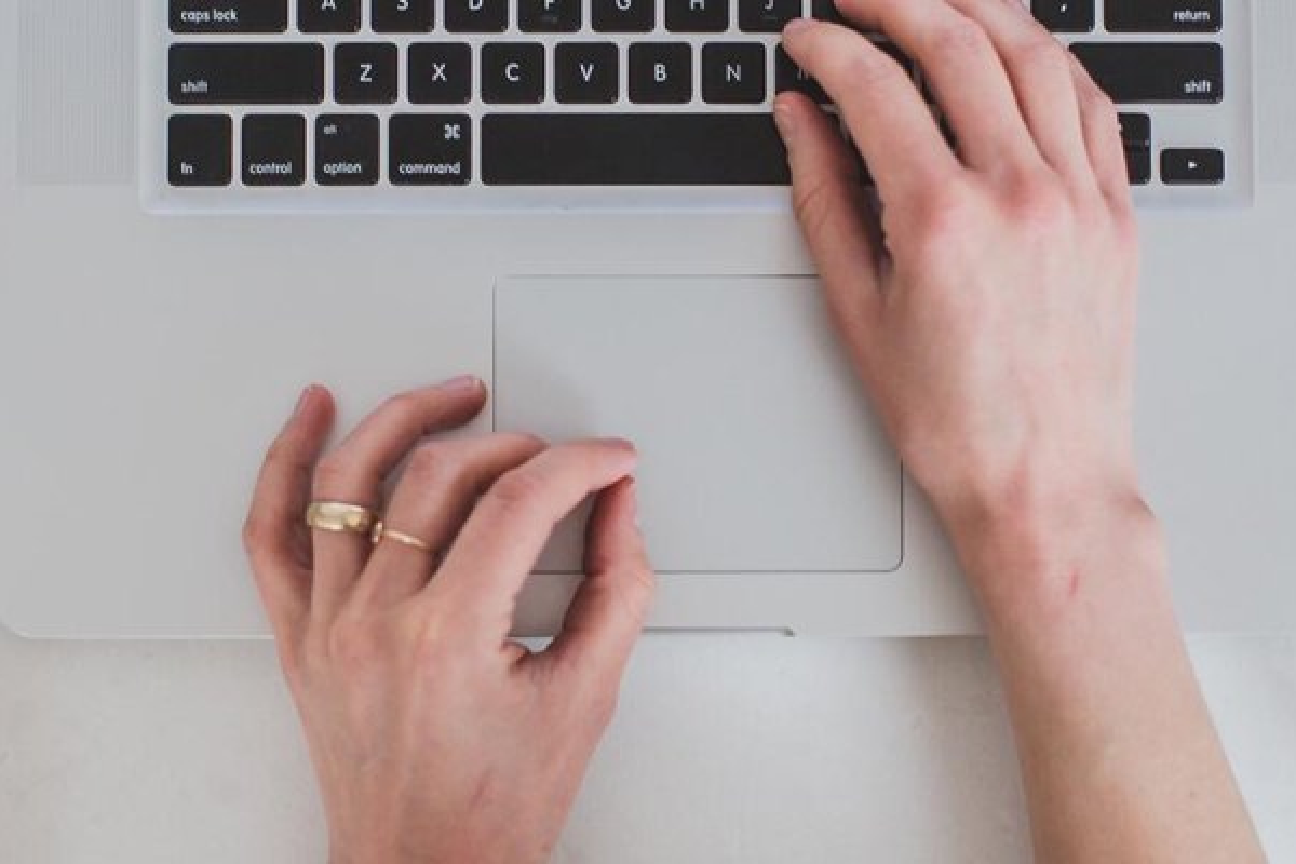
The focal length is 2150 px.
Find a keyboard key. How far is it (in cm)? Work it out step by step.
Pixel: (631, 150)
Edge pixels: (482, 147), (785, 150)
Size in the image = √((785 - 482)² + (150 - 147)²) = 303 px
True size ≈ 7.6 cm
Distance from the camera = focal length · true size / size in the image = 2150 · 7.6 / 303 = 53.9 cm
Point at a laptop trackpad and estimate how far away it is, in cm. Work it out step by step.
Pixel: (705, 417)
Edge pixels: (497, 299), (899, 528)
Size in the image = √((899 - 497)² + (528 - 299)²) = 463 px
True size ≈ 11.8 cm
Distance from the camera = focal length · true size / size in the image = 2150 · 11.8 / 463 = 54.8 cm
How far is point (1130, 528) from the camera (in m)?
0.541
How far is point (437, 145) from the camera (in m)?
0.542
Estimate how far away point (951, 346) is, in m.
0.538
